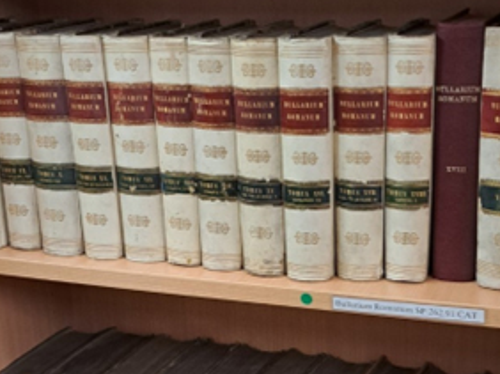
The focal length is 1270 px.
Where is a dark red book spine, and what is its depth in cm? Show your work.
Pixel: (458, 149)
Opposite edges: (454, 280), (461, 18)
Size in the image = √((461 − 454)² + (280 − 18)²) = 262 px
Physical size ≈ 30.8 cm
Depth = focal length × physical size / size in the image = 1270 × 30.8 / 262 = 149.3 cm
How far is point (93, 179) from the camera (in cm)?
167.1
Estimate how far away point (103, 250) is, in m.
1.700
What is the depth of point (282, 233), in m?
1.588
